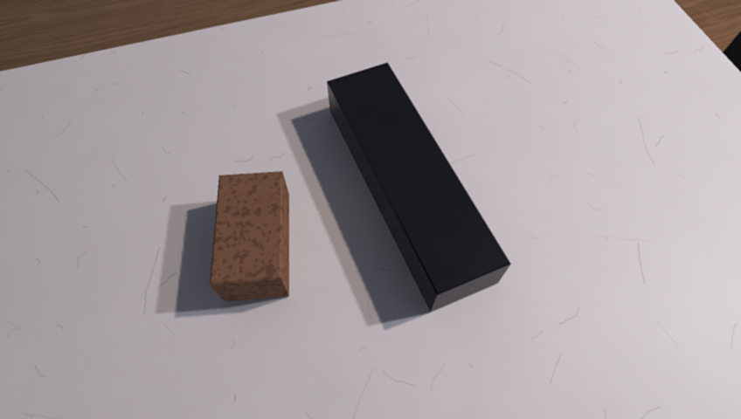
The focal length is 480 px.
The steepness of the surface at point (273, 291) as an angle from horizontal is 90°.
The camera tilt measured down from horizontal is 61°.
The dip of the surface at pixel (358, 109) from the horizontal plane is 0°.
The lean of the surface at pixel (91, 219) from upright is 90°.
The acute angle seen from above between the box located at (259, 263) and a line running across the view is 85°.
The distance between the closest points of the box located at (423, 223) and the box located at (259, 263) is 43 millimeters.
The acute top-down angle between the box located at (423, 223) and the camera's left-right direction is 67°.
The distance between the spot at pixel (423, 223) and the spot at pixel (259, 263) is 81 millimeters.
